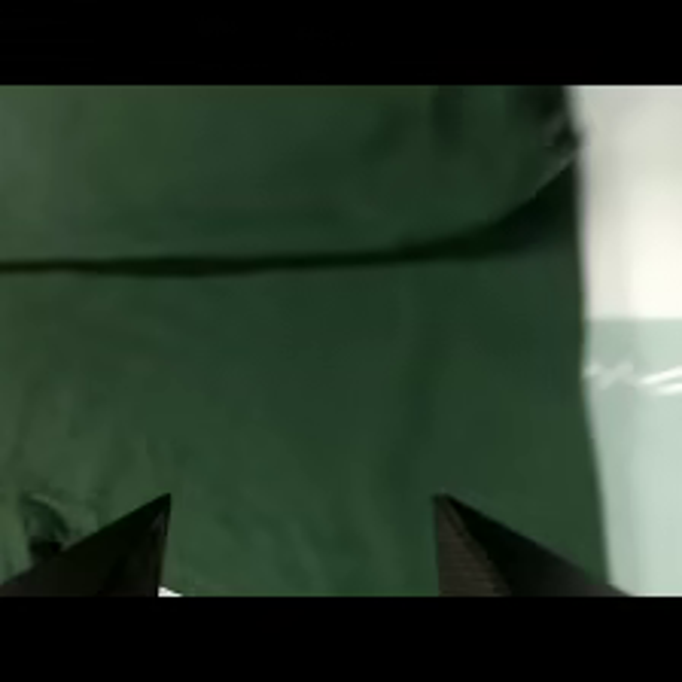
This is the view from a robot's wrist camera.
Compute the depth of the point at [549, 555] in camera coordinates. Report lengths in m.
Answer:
0.152 metres from the camera.
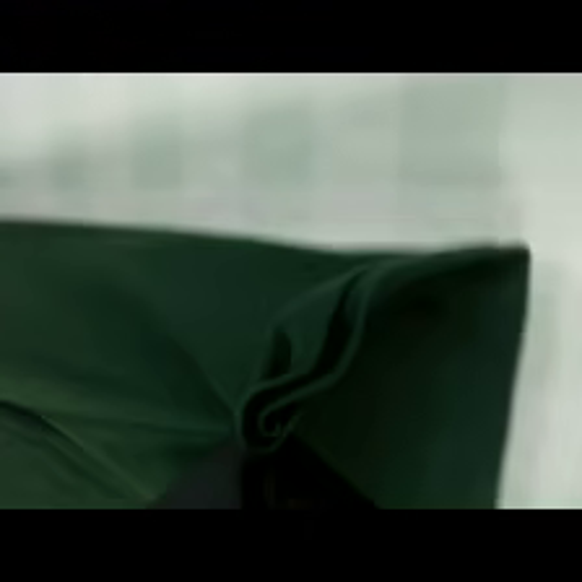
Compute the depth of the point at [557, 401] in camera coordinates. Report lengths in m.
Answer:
0.232 metres from the camera.
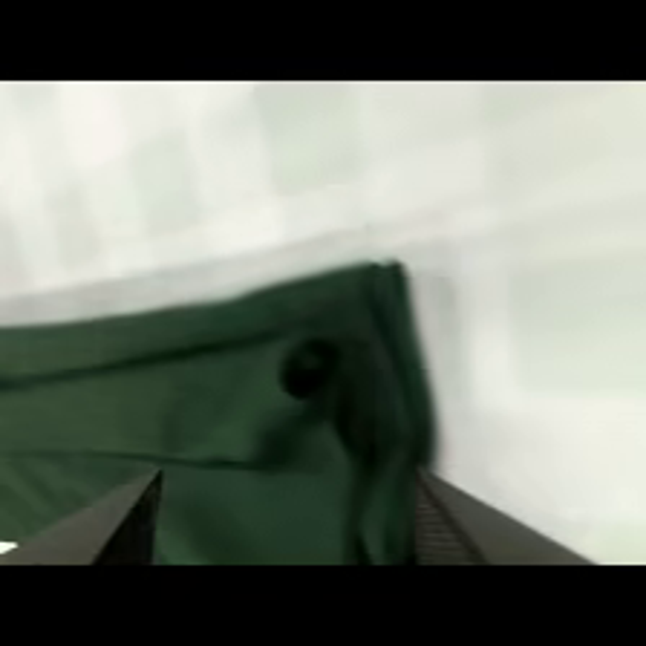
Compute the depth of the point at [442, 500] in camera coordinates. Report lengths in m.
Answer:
0.168 metres from the camera.
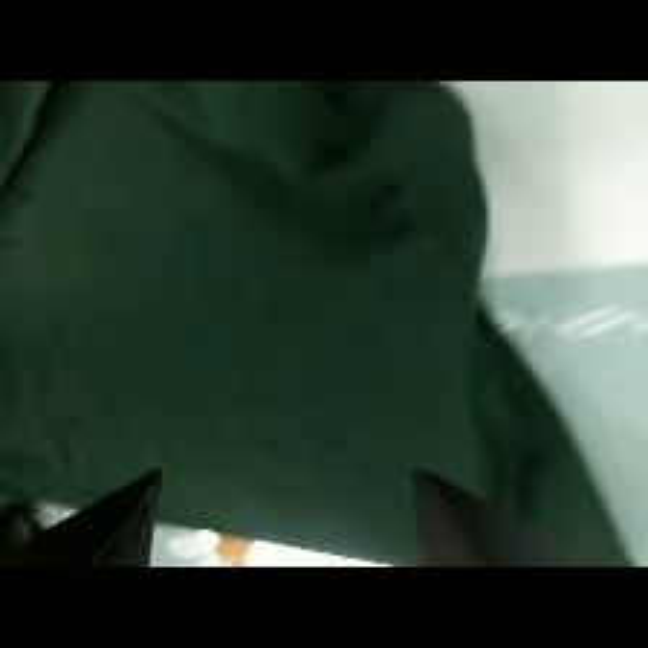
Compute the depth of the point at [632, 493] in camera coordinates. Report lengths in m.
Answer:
0.239 metres from the camera.
